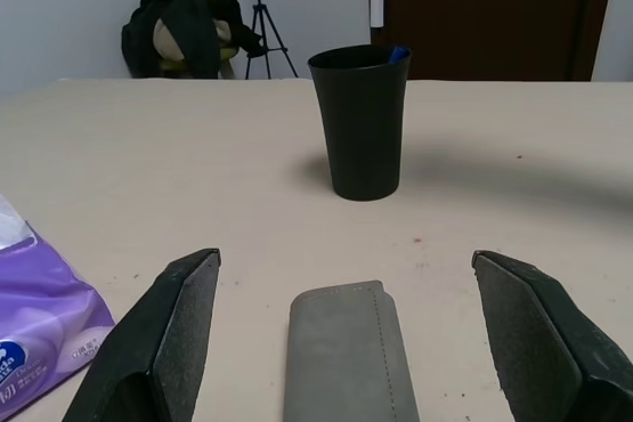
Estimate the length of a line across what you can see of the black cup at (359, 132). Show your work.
Actual size ≈ 13.5 cm
Edge pixels: (359, 46), (359, 201)
Apparent size = 201 - 46 = 155 px
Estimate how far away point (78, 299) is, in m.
0.24
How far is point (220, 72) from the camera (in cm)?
177.6
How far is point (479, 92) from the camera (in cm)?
58.5
